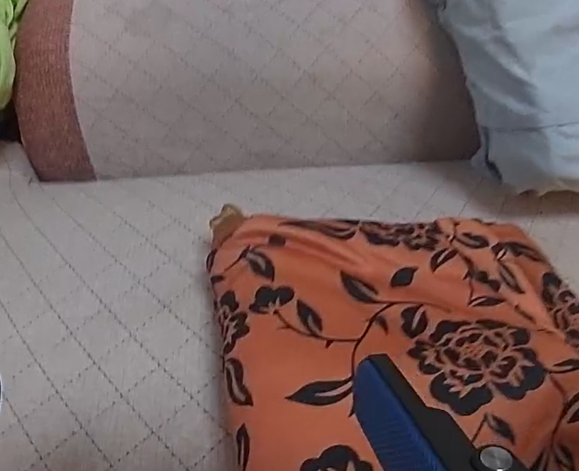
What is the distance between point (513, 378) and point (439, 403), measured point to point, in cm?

4 cm

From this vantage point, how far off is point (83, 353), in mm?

313 mm

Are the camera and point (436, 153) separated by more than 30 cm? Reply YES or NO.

YES

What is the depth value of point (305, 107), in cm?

49 cm

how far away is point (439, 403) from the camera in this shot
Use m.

0.24 m

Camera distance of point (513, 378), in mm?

238 mm

